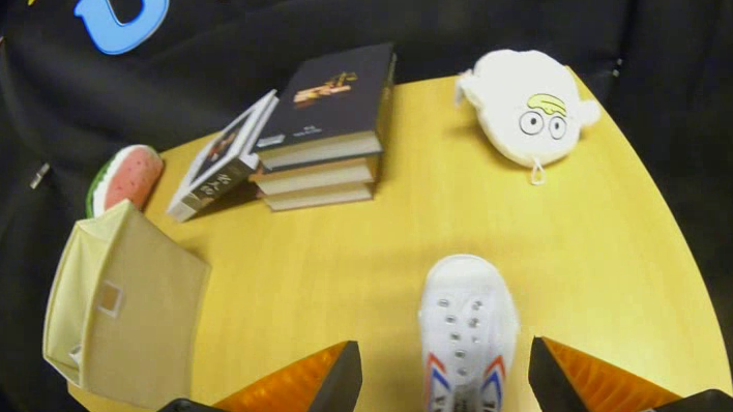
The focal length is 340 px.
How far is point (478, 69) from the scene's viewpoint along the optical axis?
42.7 centimetres

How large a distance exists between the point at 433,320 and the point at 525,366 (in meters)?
0.10

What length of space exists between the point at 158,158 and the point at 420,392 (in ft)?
2.75

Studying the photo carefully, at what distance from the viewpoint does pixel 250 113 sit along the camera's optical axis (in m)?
0.54

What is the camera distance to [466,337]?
246mm

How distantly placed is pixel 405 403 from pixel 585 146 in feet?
1.40

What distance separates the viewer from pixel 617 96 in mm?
764

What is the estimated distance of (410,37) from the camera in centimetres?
68.9

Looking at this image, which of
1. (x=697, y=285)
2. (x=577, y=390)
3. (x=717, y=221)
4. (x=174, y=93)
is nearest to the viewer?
(x=577, y=390)

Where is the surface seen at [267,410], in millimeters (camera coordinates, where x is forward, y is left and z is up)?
(88, 37, -73)

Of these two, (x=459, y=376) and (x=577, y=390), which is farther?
(x=459, y=376)

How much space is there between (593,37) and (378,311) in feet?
2.95

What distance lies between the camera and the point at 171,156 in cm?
86.3

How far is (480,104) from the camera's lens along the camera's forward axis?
0.39m

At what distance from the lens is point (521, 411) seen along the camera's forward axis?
0.22 meters

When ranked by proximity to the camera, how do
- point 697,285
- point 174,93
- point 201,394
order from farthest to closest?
point 174,93 → point 201,394 → point 697,285

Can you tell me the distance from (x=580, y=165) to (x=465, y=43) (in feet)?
1.65

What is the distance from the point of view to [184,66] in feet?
2.36

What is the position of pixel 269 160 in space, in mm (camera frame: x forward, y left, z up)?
(431, 129, 66)

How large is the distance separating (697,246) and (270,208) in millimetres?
1040

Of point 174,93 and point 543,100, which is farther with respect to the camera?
point 174,93

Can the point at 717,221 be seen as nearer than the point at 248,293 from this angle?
No

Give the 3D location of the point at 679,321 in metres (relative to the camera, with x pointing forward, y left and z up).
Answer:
(0.201, -0.288, -0.129)
